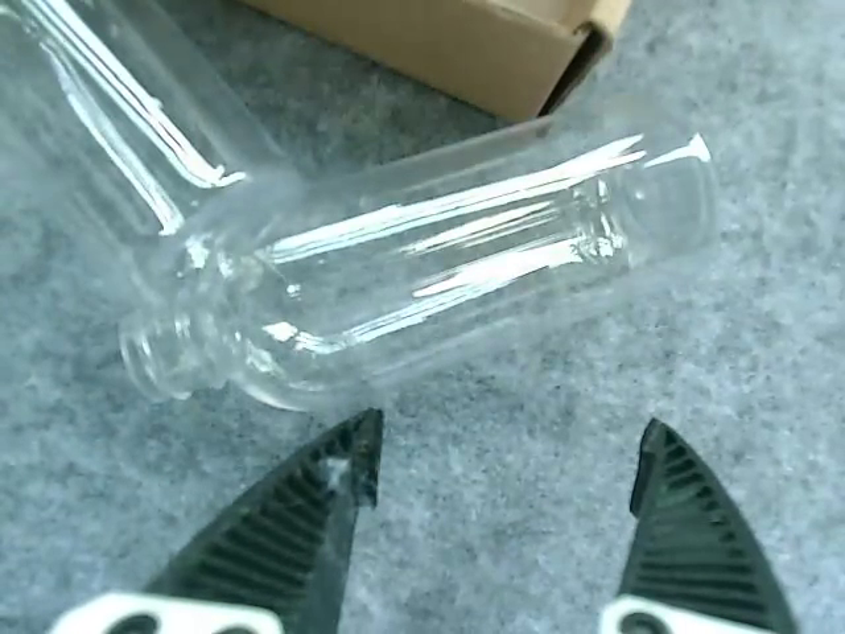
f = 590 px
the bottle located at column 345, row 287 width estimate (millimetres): 49
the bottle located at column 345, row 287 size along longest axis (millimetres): 141
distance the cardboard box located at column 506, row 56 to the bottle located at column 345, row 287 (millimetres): 58
